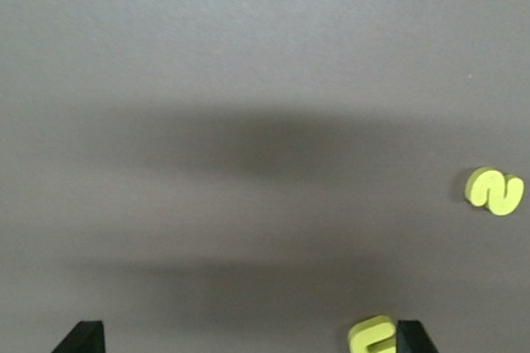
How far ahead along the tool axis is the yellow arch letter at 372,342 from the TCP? Roughly 0.077 metres.
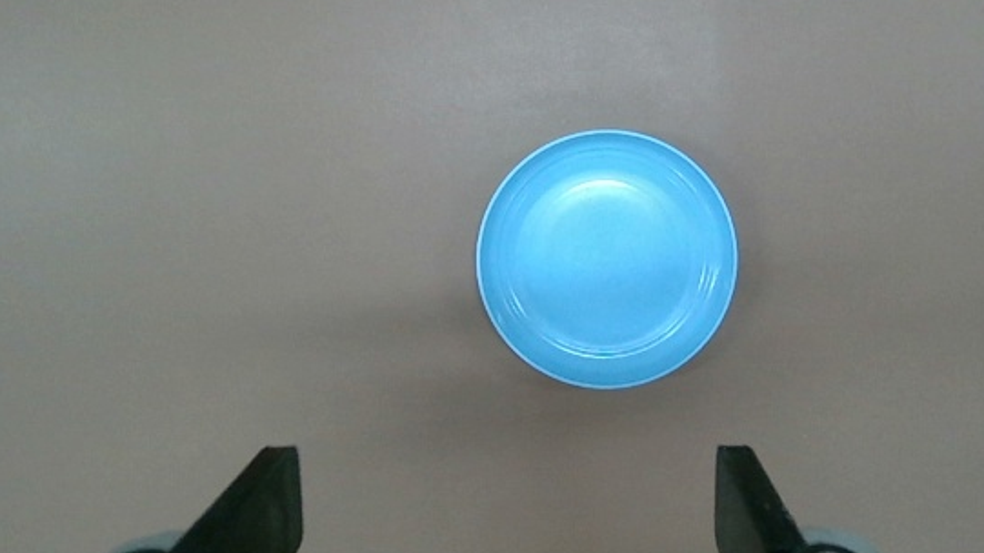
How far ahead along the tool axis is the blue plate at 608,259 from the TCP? Roughly 0.386 metres.
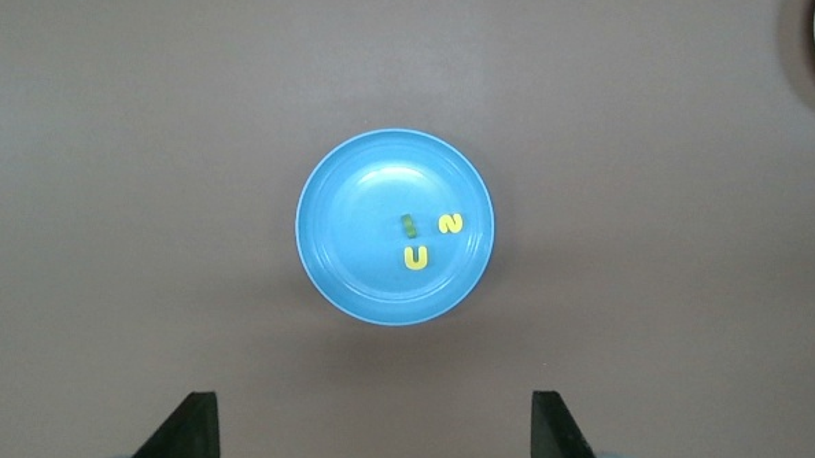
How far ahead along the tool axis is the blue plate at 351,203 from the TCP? Roughly 0.382 metres.
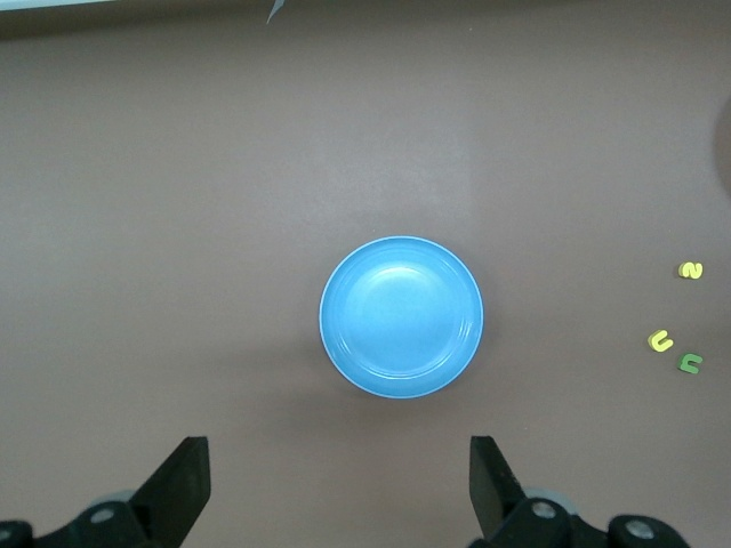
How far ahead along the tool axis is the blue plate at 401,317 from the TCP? Roughly 0.386 metres.
